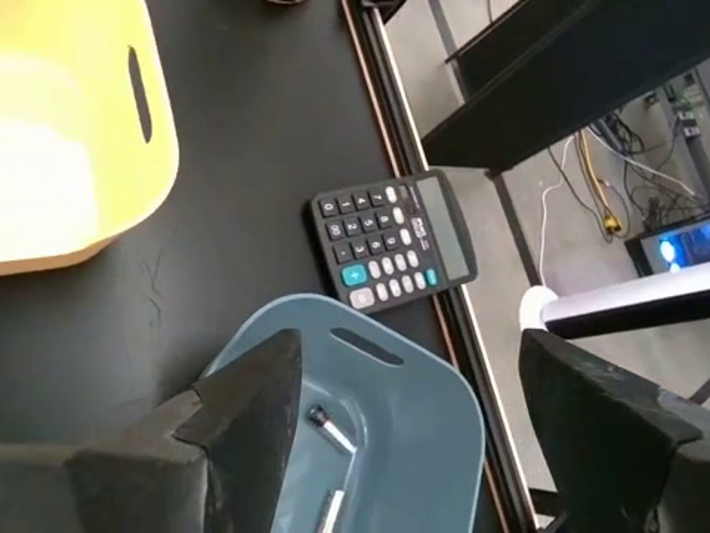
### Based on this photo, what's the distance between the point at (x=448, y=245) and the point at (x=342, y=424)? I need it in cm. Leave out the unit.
20

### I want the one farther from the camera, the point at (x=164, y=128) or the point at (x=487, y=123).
point at (x=487, y=123)

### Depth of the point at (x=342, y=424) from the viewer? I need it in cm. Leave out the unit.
40

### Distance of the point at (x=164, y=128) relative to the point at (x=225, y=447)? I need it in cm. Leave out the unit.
24

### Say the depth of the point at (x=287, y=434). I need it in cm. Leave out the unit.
10

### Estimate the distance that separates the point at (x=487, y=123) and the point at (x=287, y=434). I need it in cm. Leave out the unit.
155

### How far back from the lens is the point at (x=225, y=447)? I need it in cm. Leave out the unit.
6

